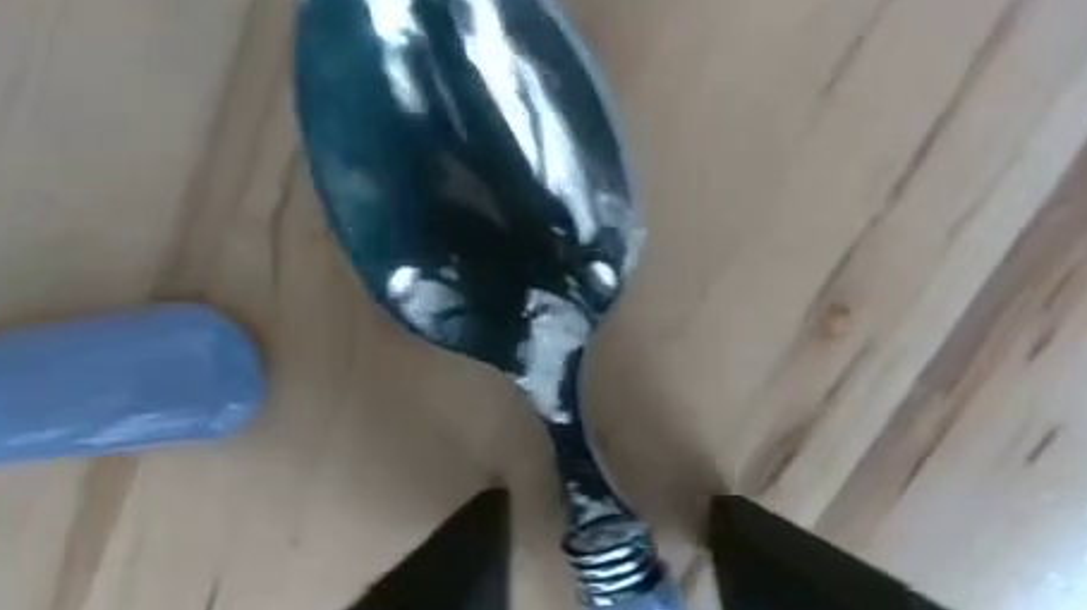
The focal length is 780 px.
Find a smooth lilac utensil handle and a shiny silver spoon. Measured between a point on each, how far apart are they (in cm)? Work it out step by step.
Smooth lilac utensil handle: pixel (137, 379), depth ≈ 8.8 cm
Shiny silver spoon: pixel (456, 118), depth ≈ 7.7 cm
Difference in the image plane ≈ 4.6 cm
Depth difference = 8.8 - 7.7 = 1.1 cm
Straight-line distance = sqrt(difference in the image plane^2 + depth difference^2) = sqrt(4.6^2 + 1.1^2) = 4.7 cm
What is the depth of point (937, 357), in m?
0.10
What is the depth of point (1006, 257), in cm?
9.1
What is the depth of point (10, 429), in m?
0.09
